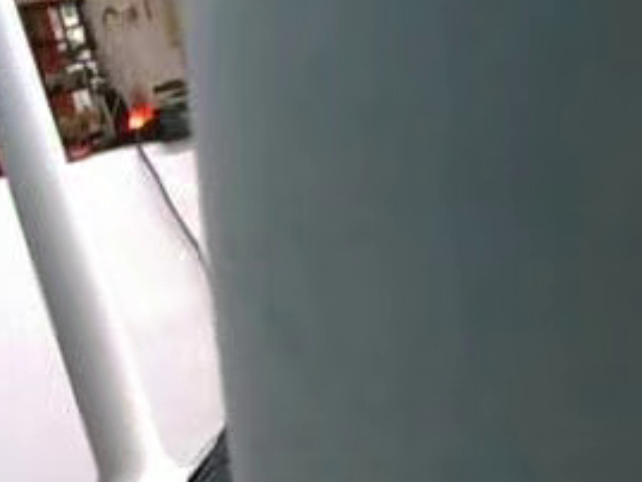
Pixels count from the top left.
<question>How much distance separates the camera from the surface at (325, 34)? Use m.</question>
<answer>0.05 m</answer>
<question>How much distance separates the camera from the surface at (521, 51)? Use m.</question>
<answer>0.04 m</answer>
<question>How much distance separates the camera from the surface at (559, 421)? Use m.</question>
<answer>0.05 m</answer>
<question>How much distance separates the camera from the surface at (306, 309)? Use m.</question>
<answer>0.05 m</answer>
